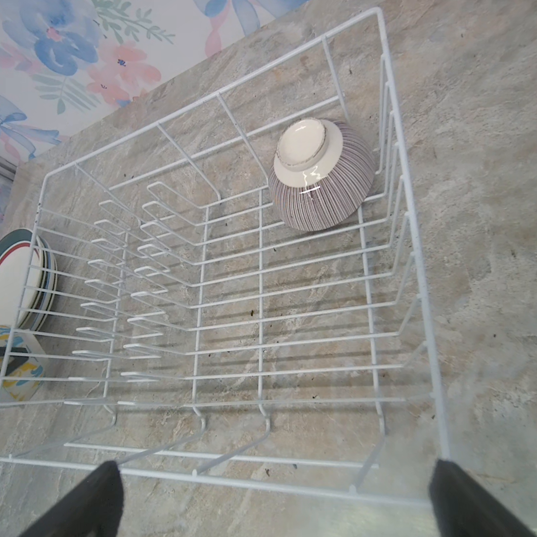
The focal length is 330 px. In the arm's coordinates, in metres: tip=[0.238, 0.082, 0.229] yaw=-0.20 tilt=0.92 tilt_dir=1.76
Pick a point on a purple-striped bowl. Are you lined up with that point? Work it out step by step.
Purple-striped bowl: at (320, 186)
Going straight down, the gripper lands at: (384, 443)
Gap right in the picture ≈ -0.025 m
Gap up in the picture ≈ 0.203 m
Picture right, in the arm's axes = (cos(yaw), sin(yaw)) = (cos(-0.20), sin(-0.20)) = (0.980, -0.199)
Picture up, in the arm's axes = (-sin(yaw), cos(yaw)) = (0.199, 0.980)
Move = gap right · picture right + gap up · picture up = -0.025 · (0.980, -0.199) + 0.203 · (0.199, 0.980) = (0.016, 0.204) m
Target = tip + move = (0.238, 0.082) + (0.016, 0.204) = (0.254, 0.286) m
Length of the move = √(0.016² + 0.204²) = 0.205 m
Lined up (within 0.02 m)? 0.205 ≥ 0.02, so no
